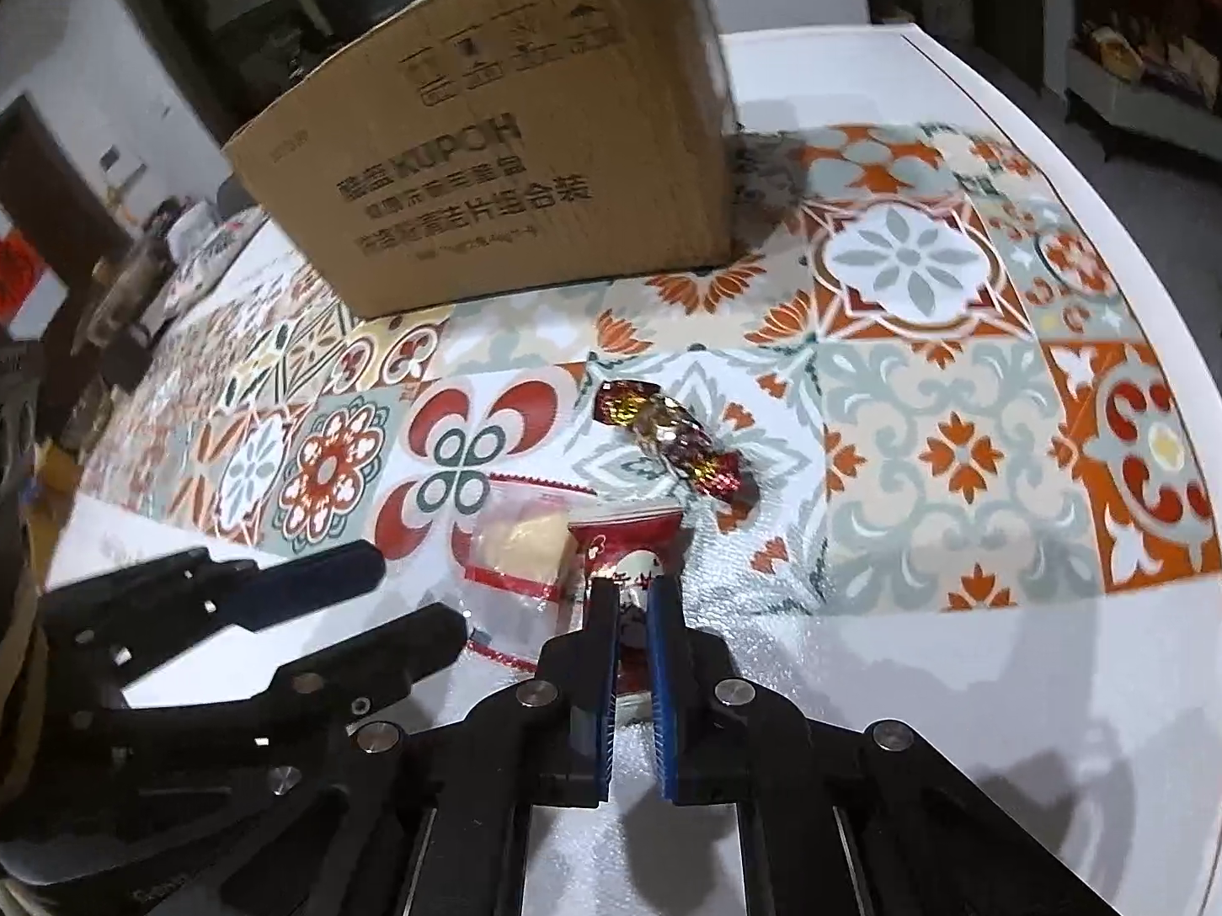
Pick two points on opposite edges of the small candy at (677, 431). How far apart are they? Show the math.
True size ≈ 1.7 cm
Edges: (658, 459), (690, 413)
Size in pixels = √((690 - 658)² + (459 - 413)²) = 56 px
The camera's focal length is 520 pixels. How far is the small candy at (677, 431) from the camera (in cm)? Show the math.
Depth = focal length · true size / size in pixels = 520 · 1.7 / 56 = 15.8 cm
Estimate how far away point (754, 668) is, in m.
0.130
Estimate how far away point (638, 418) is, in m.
0.165
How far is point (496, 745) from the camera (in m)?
0.065
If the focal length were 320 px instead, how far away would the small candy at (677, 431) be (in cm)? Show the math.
Depth = focal length · true size / size in pixels = 320 · 1.7 / 56 = 9.7 cm
